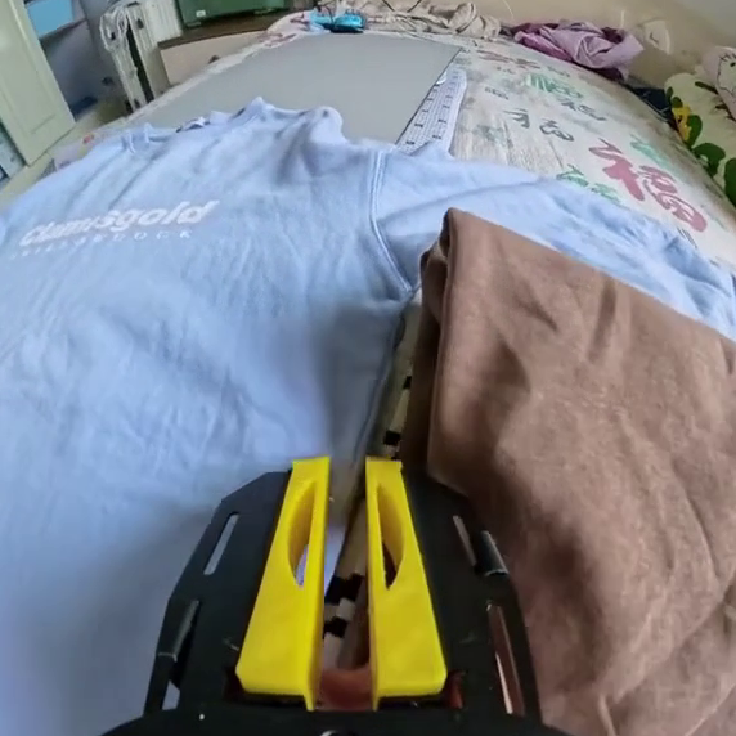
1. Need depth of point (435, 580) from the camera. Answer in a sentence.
As far as I can tell, point (435, 580) is 2.7 inches from the camera.
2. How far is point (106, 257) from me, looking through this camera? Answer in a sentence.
The range from the camera to point (106, 257) is 13.5 inches.
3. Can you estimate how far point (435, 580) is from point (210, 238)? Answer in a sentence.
The 3D distance between point (210, 238) and point (435, 580) comes to 14.5 inches.
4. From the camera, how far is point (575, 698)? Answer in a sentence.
From where the picture was taken, point (575, 698) is about 3.9 inches away.
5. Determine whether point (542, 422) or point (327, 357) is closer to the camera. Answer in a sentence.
Of point (542, 422) and point (327, 357), the shallower in depth is point (542, 422).
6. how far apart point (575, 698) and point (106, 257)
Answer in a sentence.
A string stretched from point (575, 698) to point (106, 257) would measure 20.8 inches.
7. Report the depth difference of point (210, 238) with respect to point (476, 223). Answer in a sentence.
The difference in camera distance, point (210, 238) minus point (476, 223), is 5.5 inches.
